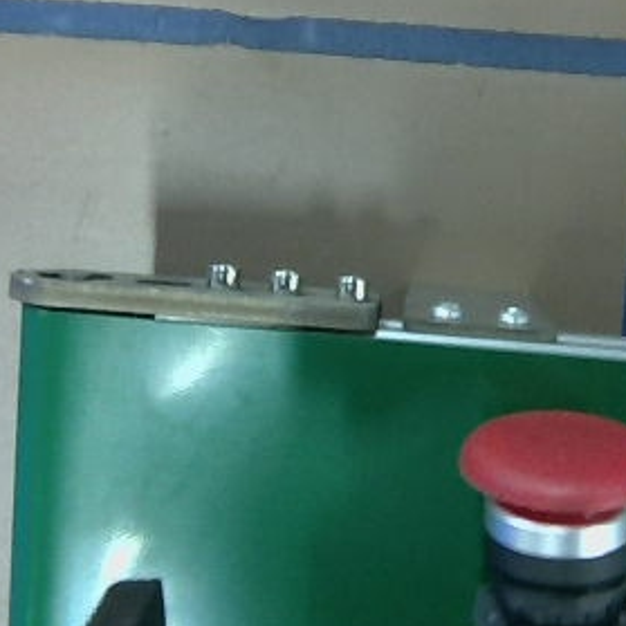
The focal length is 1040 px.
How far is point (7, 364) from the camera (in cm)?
30.2
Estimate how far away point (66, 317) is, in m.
0.23
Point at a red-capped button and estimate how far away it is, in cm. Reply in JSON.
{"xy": [557, 467], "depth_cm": 22.2}
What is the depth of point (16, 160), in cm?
29.8
